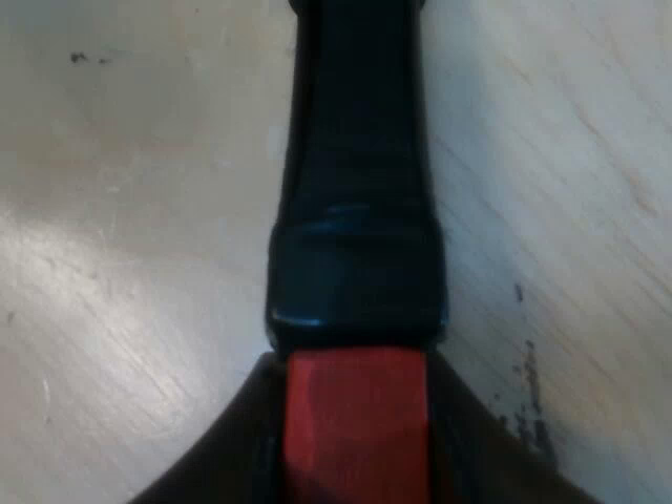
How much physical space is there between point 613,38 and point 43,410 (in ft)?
0.504

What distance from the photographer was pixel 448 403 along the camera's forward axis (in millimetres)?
86

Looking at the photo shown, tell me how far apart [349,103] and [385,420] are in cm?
5.1

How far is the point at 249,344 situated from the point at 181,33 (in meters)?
0.078

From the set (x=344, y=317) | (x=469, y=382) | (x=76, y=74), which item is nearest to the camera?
(x=344, y=317)

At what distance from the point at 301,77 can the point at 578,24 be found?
0.078 m

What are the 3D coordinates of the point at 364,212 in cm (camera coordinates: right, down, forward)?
(0.3, -0.8, 9.8)

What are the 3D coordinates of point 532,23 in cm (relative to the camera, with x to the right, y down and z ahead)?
(4.4, -5.6, 15.2)

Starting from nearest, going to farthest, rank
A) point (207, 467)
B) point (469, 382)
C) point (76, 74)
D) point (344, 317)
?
point (207, 467), point (344, 317), point (469, 382), point (76, 74)

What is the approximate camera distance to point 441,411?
0.085m

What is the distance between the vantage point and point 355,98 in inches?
4.19

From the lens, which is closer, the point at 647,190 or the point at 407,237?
the point at 407,237

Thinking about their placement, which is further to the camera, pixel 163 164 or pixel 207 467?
pixel 163 164

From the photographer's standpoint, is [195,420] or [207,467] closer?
[207,467]

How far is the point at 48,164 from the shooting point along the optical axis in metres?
0.154

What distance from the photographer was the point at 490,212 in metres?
0.144

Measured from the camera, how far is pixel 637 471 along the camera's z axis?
0.131m

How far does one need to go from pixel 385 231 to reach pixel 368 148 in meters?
0.015

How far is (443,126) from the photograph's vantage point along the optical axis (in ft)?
0.487

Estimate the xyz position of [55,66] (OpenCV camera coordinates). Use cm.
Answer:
(-7.1, -4.8, 15.8)

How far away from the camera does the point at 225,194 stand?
0.149 metres

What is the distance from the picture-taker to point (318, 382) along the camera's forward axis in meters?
0.090
